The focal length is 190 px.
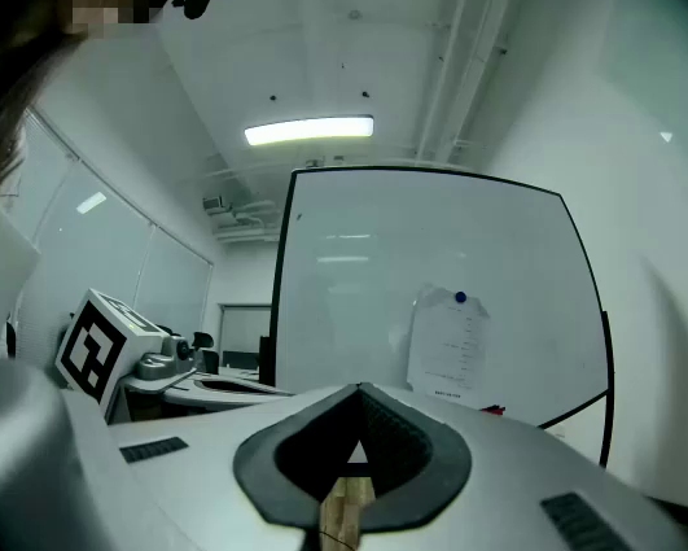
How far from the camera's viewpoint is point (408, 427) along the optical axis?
55mm

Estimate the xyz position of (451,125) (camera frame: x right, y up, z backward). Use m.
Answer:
(1.143, 1.688, -1.697)

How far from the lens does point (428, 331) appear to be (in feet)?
1.441

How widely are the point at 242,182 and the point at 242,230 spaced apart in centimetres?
84.3

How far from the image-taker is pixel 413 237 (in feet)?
1.782

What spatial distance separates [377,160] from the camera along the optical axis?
2369 millimetres

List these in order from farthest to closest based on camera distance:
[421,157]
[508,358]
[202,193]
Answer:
[202,193] → [421,157] → [508,358]

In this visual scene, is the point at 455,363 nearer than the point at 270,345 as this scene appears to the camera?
Yes

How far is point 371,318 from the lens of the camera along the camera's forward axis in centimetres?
47.4

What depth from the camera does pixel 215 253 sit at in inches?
127.96

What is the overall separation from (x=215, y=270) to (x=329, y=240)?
11.725 feet

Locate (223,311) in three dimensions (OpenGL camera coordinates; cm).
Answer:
(-213.7, -61.2, -316.4)

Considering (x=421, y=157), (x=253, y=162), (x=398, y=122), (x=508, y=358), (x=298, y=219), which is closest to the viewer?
(x=508, y=358)

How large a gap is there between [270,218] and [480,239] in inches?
125.79

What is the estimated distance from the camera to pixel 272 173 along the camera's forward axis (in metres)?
2.530

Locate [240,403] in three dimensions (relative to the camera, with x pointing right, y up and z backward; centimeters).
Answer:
(-6.9, -8.1, -10.5)

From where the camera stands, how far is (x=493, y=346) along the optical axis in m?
0.414

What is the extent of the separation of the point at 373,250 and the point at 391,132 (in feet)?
7.641

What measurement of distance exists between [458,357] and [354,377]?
0.852 ft

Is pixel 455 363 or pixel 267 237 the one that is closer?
pixel 455 363

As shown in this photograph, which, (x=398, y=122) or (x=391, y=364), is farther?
(x=398, y=122)

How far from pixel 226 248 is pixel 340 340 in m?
3.873

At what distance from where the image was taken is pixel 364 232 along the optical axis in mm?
559
